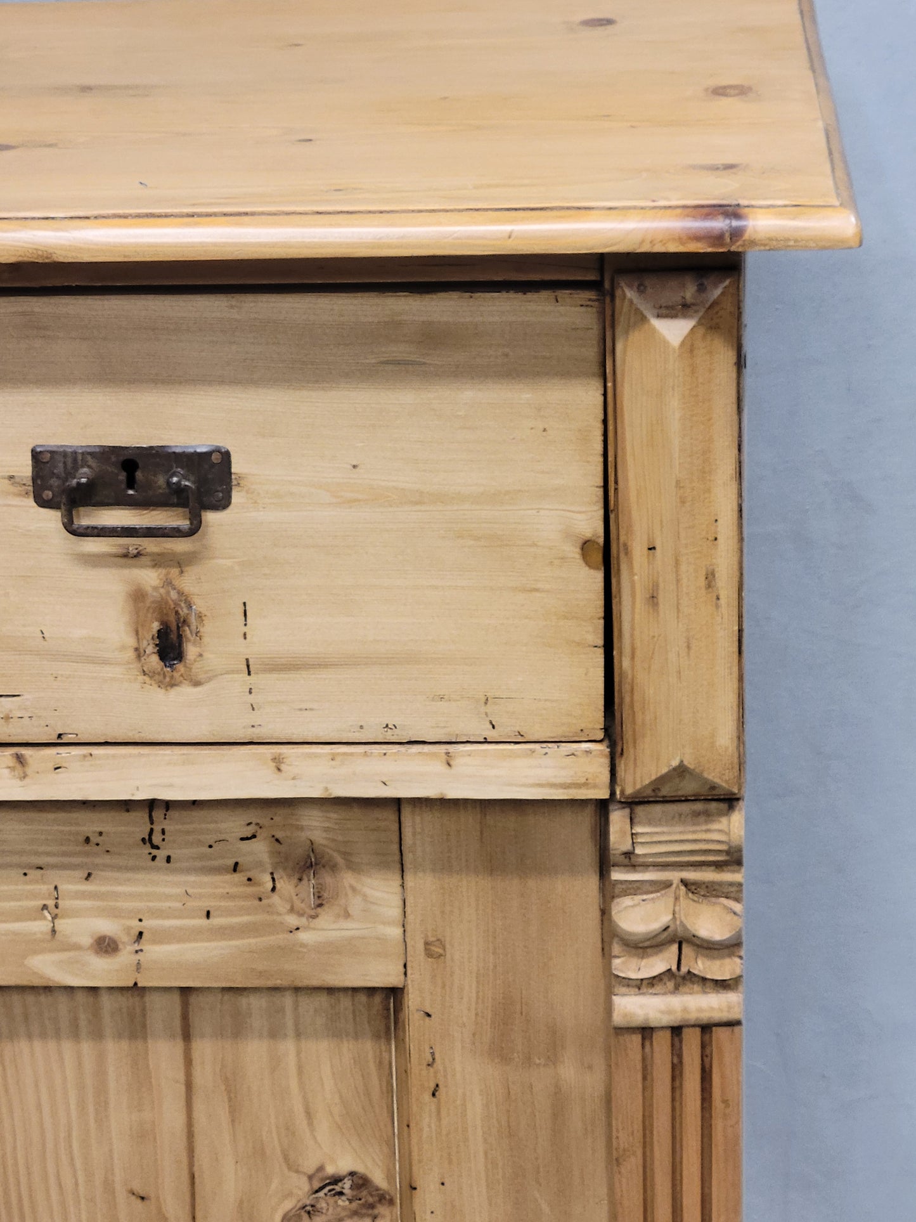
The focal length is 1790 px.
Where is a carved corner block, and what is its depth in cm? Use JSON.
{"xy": [678, 533], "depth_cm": 72.1}
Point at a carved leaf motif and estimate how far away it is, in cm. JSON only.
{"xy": [677, 934], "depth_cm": 76.3}
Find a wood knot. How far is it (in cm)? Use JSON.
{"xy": [166, 633], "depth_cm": 74.8}
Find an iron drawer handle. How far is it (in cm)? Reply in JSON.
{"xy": [132, 486], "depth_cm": 73.7}
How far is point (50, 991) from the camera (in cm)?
82.4
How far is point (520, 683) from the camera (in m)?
0.745
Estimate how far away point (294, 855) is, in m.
0.787
